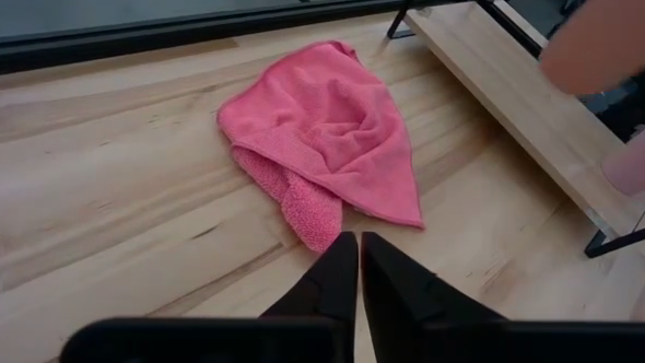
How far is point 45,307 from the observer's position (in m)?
0.22

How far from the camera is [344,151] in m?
0.36

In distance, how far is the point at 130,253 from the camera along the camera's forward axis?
25.5cm

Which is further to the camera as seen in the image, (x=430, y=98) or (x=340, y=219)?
(x=430, y=98)

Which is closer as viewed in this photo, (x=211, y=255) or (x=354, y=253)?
(x=354, y=253)

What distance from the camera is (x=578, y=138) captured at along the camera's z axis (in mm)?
489

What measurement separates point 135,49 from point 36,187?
167 mm

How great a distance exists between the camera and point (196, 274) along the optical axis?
0.26 meters

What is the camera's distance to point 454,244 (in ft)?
1.21

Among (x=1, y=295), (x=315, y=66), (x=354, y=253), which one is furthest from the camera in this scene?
(x=315, y=66)

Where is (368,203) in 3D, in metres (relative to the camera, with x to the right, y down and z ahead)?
(0.045, 0.022, 0.339)

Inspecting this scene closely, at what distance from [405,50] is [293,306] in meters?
0.54

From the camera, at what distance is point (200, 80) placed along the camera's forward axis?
0.36 meters

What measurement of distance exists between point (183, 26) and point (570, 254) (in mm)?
517

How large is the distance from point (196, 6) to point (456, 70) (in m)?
1.74

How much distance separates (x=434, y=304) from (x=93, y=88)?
356 millimetres

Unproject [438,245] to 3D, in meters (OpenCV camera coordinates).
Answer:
(0.120, 0.066, 0.360)

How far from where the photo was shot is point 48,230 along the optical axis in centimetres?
24.5

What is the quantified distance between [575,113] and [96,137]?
2.024 feet

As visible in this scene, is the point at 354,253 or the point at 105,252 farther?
the point at 105,252

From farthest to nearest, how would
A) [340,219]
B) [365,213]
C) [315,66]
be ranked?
[315,66] > [365,213] > [340,219]

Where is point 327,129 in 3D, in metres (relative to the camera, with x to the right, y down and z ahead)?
(0.005, -0.052, 0.361)

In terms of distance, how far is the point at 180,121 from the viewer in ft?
1.08
